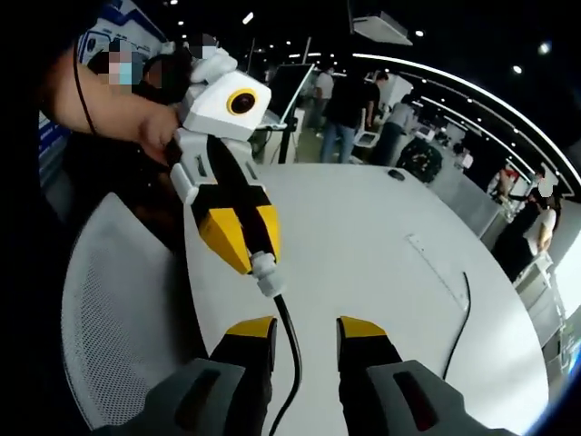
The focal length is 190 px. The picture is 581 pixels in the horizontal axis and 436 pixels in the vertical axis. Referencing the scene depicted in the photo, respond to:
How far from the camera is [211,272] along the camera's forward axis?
1.033ft

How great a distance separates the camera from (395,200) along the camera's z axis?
69.7 centimetres

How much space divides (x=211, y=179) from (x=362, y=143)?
110.39 inches

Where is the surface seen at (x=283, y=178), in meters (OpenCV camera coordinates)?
(-0.048, -0.152, 0.608)

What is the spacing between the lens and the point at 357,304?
0.330 m

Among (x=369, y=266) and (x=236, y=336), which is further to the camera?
(x=369, y=266)

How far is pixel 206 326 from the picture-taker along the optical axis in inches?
9.49

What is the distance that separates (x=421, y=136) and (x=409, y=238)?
11.655 feet

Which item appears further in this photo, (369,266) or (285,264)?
(369,266)

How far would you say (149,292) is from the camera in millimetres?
234

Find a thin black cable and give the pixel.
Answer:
[295, 351]

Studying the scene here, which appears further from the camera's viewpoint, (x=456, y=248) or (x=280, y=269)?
(x=456, y=248)

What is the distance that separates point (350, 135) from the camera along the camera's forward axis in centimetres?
226.6

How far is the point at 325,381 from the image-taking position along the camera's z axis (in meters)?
0.216

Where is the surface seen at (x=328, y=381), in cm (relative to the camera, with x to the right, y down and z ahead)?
(4.4, 23.5, 21.5)

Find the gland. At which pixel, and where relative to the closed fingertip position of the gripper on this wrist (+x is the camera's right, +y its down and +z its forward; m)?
(267, 272), offset (-0.025, -0.030, -0.001)

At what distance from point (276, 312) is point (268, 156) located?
2.025 metres

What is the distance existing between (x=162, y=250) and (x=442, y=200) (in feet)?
4.264

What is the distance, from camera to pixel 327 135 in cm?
244.1
